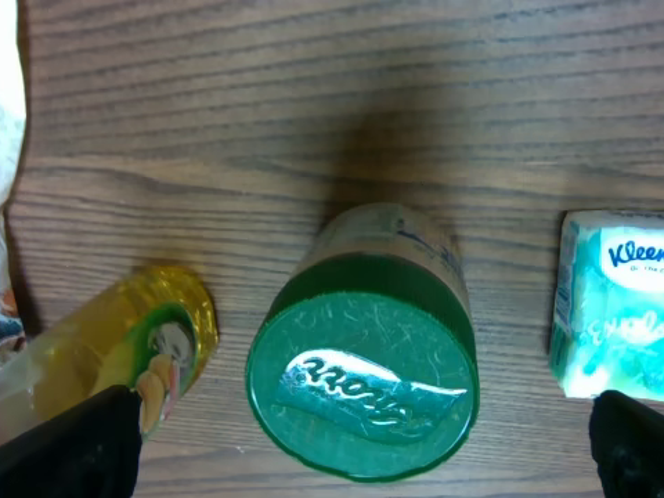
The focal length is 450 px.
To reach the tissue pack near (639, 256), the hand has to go right.
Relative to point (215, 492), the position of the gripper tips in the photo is higher.
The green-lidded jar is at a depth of 11.2cm.
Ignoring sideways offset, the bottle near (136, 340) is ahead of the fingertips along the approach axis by 6.4cm.
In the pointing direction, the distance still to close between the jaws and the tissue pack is 7.4cm.
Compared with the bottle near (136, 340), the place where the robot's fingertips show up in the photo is lower.
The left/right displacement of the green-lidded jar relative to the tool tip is 0.3cm to the left.
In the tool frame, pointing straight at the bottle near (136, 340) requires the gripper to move down.
